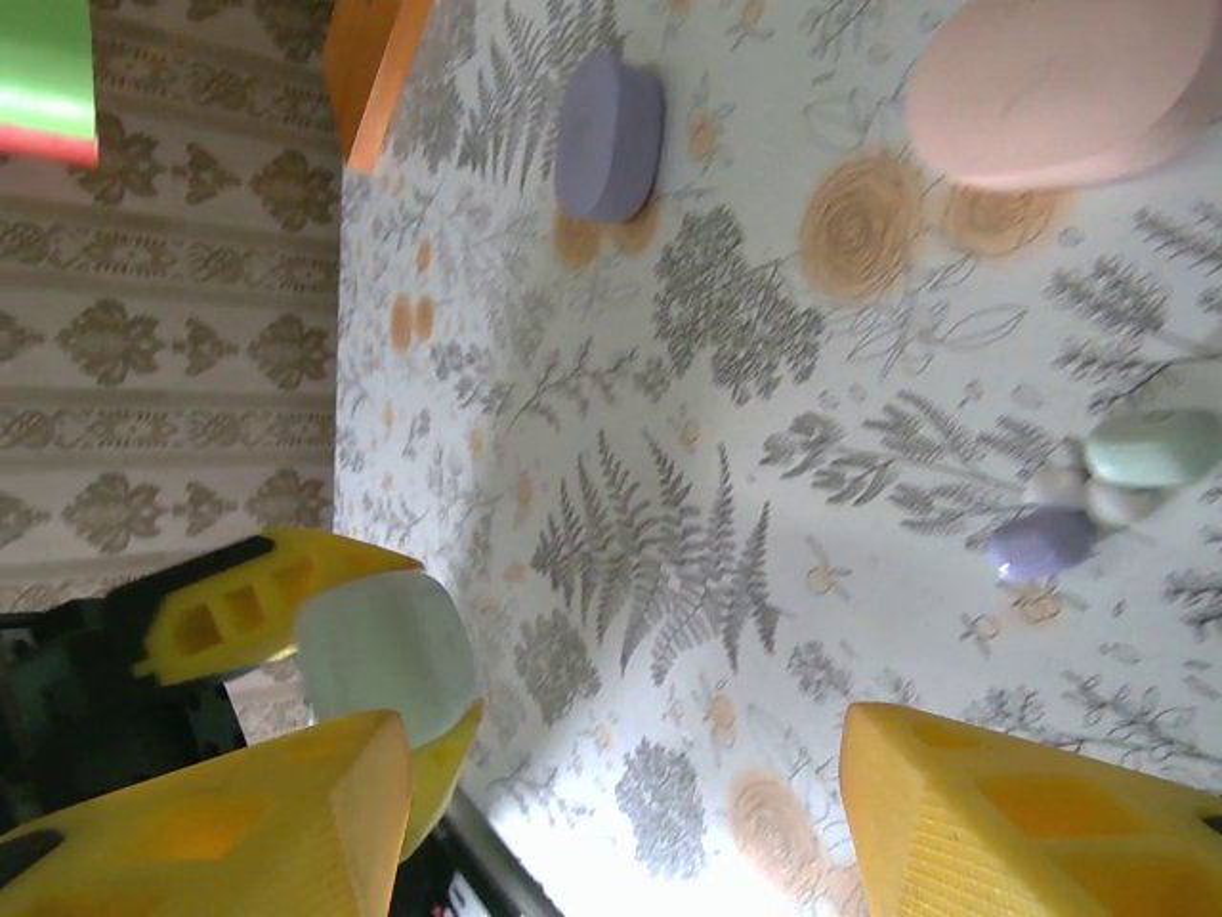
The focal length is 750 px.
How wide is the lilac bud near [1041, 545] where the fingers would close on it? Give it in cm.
Somewhere near 1.4 centimetres.
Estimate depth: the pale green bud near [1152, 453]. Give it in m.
The camera is 0.145 metres from the pale green bud near [1152, 453].
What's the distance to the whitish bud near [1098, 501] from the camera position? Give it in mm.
I'd estimate 155 millimetres.
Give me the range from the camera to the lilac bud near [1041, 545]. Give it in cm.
About 16.2 centimetres.
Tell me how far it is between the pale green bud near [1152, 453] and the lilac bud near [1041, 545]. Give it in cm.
roughly 2.9 centimetres
